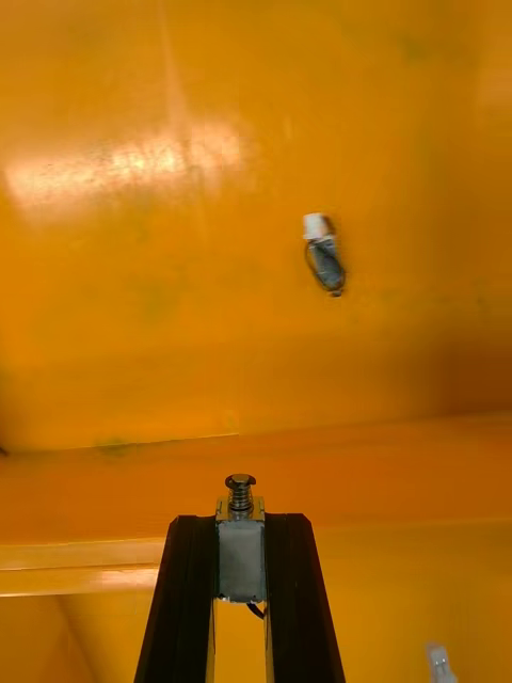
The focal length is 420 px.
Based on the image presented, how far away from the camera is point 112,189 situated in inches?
7.59

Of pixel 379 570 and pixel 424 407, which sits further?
pixel 424 407

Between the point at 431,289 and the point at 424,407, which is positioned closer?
the point at 431,289

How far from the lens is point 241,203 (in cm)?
19.0

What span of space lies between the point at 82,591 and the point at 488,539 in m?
0.176

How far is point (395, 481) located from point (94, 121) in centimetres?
20.6

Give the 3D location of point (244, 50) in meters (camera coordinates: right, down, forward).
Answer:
(0.000, -0.114, 0.169)

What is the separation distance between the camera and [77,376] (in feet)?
0.748

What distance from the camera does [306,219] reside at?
18.8 cm

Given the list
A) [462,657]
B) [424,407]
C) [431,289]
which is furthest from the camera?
[462,657]

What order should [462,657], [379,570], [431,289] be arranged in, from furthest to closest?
[462,657], [431,289], [379,570]

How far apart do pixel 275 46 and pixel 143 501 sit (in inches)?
8.17

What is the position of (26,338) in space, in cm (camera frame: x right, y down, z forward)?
(-11.7, 0.4, 22.3)

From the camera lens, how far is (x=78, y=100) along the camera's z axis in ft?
0.595

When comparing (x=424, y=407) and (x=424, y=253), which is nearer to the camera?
(x=424, y=253)

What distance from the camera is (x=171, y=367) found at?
0.725 feet

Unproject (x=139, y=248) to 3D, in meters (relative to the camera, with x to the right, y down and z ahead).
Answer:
(-0.051, -0.040, 0.201)

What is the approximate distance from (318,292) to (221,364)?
6.2 centimetres

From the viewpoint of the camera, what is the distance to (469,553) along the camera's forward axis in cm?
16.2

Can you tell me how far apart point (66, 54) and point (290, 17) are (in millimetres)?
95

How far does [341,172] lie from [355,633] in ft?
0.938

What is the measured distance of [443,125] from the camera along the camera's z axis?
0.172 meters

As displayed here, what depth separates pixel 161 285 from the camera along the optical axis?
20.6 cm
